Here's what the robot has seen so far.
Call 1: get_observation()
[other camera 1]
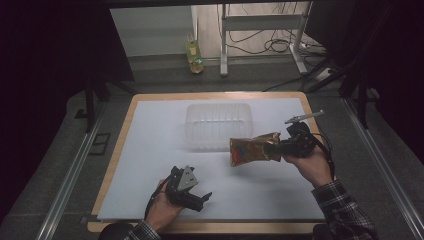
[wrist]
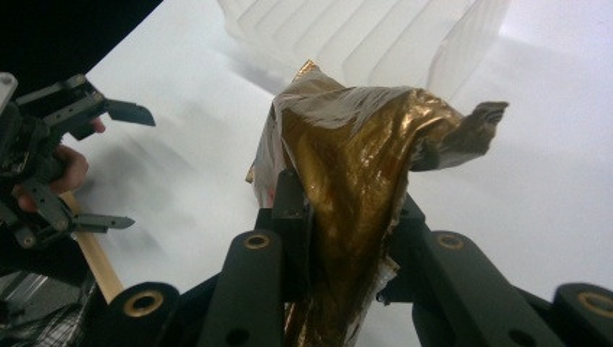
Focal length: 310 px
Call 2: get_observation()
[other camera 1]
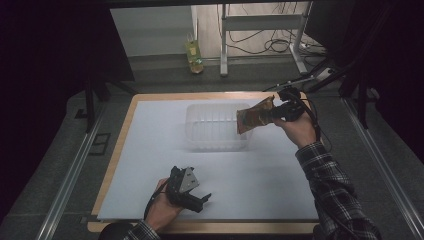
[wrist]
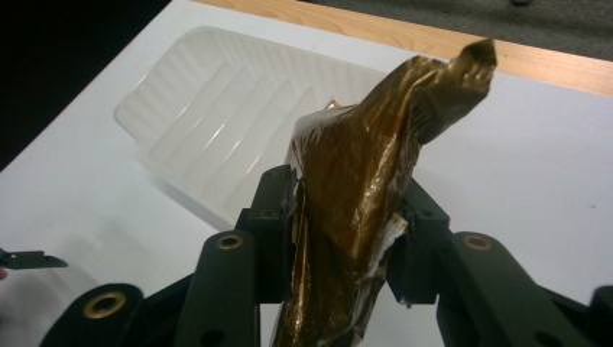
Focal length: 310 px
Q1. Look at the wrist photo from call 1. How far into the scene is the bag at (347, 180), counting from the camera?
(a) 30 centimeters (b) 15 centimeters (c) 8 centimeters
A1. c

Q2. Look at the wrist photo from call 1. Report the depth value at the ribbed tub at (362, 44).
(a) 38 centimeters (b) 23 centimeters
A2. b

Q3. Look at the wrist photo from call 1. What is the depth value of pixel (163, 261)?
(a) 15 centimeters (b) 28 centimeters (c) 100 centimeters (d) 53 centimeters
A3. b

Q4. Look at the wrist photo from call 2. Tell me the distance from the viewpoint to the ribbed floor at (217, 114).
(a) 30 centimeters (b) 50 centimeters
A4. a

